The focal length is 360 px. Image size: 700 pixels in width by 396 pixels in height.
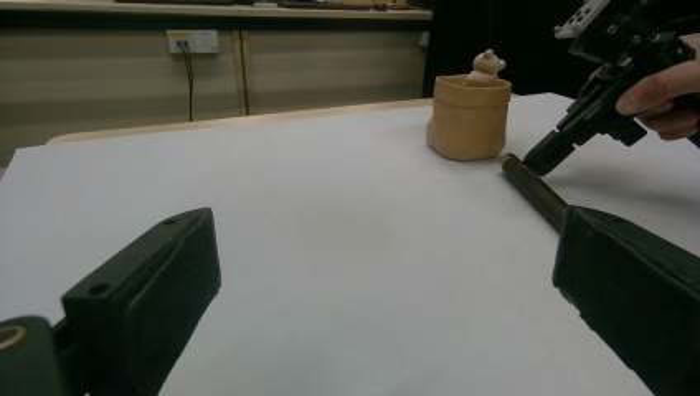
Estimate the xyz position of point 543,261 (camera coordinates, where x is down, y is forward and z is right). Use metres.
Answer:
(0.043, 0.242, 0.131)

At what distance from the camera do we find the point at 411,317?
0.195 meters

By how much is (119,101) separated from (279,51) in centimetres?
62.3

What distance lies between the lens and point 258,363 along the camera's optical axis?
0.168 metres

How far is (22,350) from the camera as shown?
0.050 metres

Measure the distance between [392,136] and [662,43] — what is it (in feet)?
0.820

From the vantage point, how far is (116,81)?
1.243m

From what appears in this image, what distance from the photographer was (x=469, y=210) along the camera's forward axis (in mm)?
295

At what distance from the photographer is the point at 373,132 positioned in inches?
17.24

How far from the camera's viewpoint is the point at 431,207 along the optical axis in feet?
0.974

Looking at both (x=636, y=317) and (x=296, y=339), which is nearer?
(x=636, y=317)

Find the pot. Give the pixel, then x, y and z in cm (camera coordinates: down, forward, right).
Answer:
[469, 119], at (-7.8, 35.5, 11.8)

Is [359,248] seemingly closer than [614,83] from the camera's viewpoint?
Yes

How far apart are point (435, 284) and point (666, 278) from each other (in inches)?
6.40

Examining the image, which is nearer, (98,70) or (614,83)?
(614,83)

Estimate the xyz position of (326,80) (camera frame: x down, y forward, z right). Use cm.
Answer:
(-52.8, 159.4, -10.9)

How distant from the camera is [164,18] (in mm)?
1197

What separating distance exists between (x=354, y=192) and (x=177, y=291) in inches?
9.50
